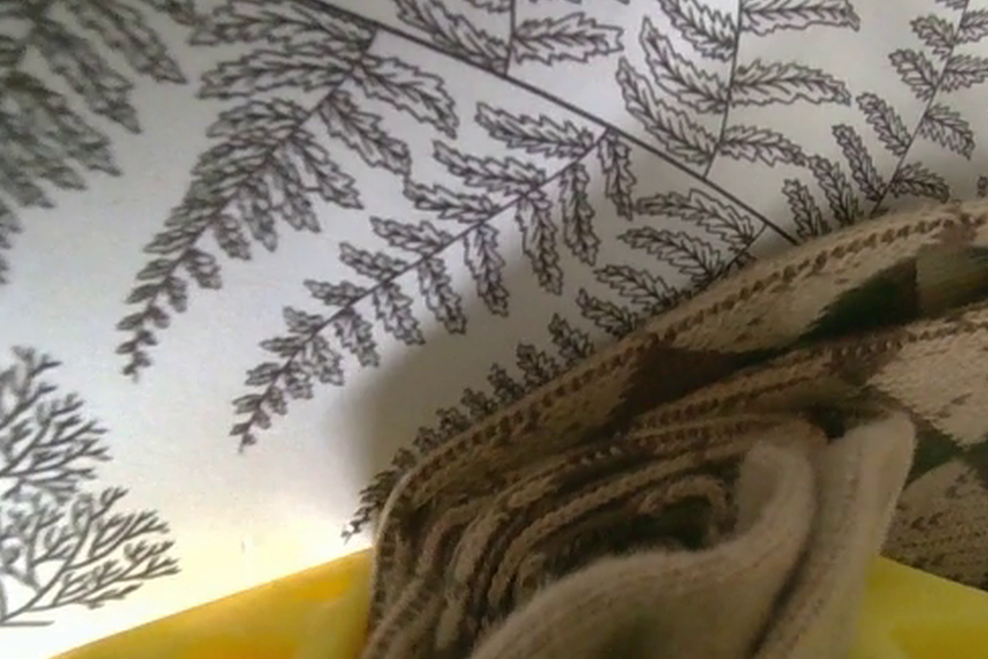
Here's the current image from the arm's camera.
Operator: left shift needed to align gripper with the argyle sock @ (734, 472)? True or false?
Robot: false
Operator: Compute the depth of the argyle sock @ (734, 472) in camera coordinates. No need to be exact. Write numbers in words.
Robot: eight centimetres
